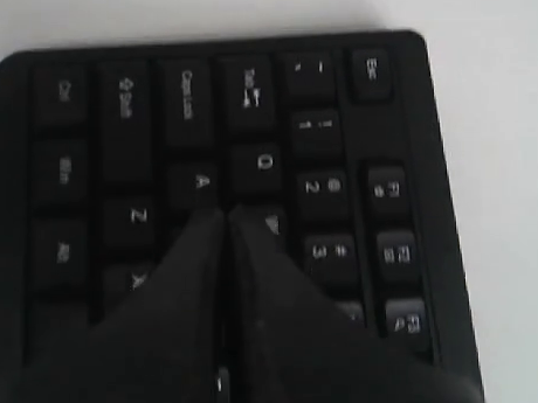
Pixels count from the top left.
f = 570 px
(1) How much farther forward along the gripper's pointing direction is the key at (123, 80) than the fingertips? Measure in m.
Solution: The key at (123, 80) is 0.068 metres ahead.
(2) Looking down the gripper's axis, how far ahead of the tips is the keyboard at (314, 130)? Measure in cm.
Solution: Looks like 5.8 centimetres.
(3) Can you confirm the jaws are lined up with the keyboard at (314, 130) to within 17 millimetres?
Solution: no
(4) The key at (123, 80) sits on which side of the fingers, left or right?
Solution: I'm going with left.
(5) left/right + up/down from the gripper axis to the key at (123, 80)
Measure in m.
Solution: Shift 0.030 metres left and 0.023 metres up.
